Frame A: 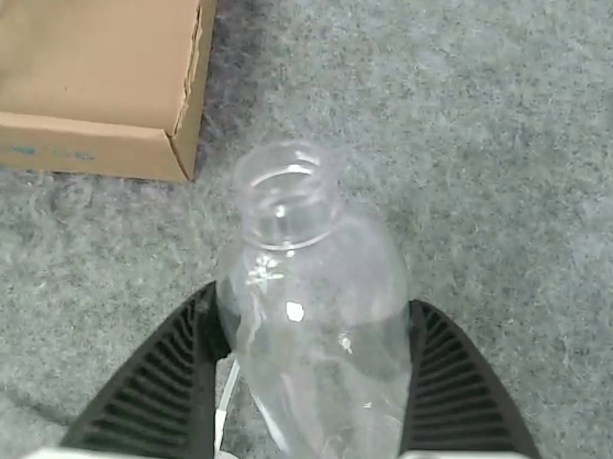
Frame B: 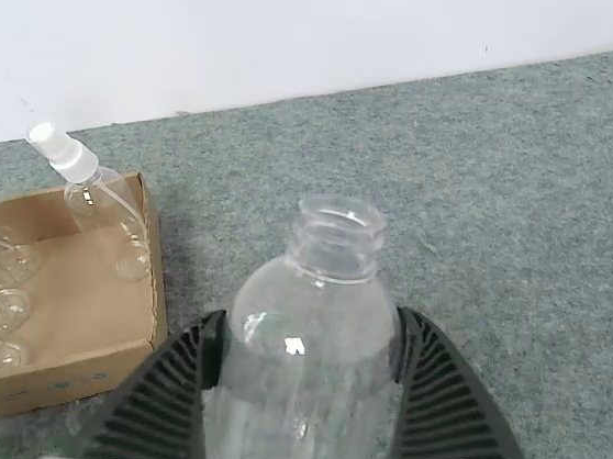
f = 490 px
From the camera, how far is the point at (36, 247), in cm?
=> 41.6 centimeters
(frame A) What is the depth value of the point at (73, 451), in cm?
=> 7.8 centimeters
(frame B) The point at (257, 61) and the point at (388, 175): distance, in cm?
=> 18.3 centimeters
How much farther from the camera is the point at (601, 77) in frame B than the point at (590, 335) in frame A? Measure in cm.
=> 28.5 centimeters
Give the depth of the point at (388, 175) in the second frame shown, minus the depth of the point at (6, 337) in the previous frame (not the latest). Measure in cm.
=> 23.3 centimeters
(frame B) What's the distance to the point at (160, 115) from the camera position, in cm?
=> 52.8 centimeters
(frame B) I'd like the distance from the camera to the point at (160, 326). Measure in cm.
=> 34.5 centimeters
